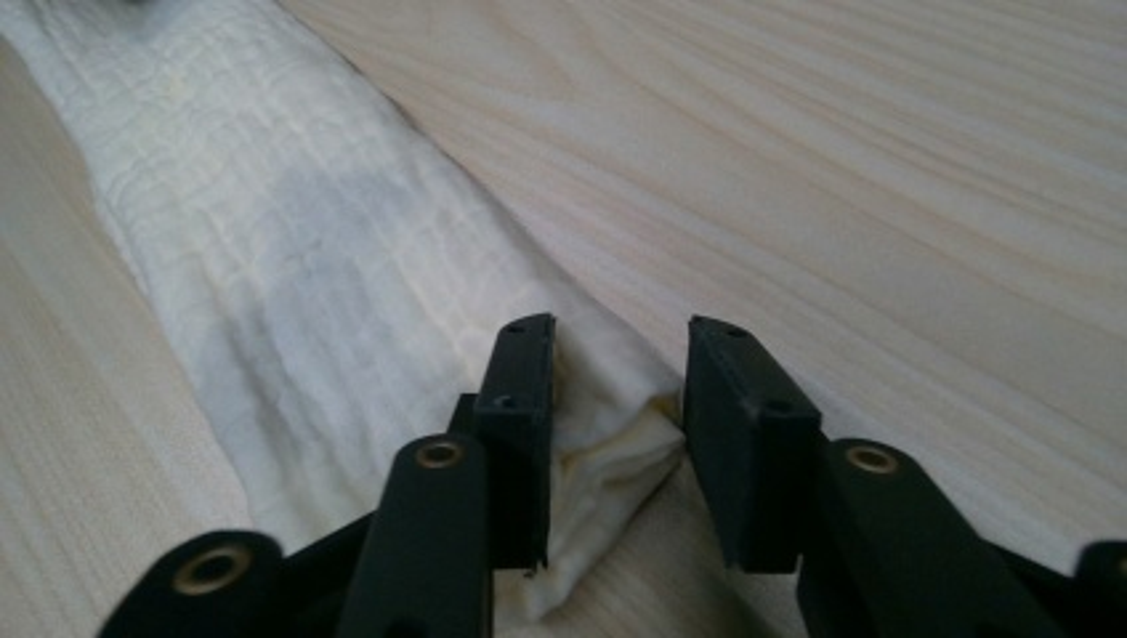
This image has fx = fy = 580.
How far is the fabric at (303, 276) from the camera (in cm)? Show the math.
Physical size ~ 7.0 cm
Opposite edges: (195, 392), (428, 144)
Size in pixels = sqrt((428 - 195)**2 + (392 - 144)**2) = 340 px
Distance from the camera = focal length * physical size / size in pixels = 580 * 7.0 / 340 = 11.9 cm
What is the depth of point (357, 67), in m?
0.172
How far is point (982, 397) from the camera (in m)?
0.105
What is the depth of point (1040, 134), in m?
0.127
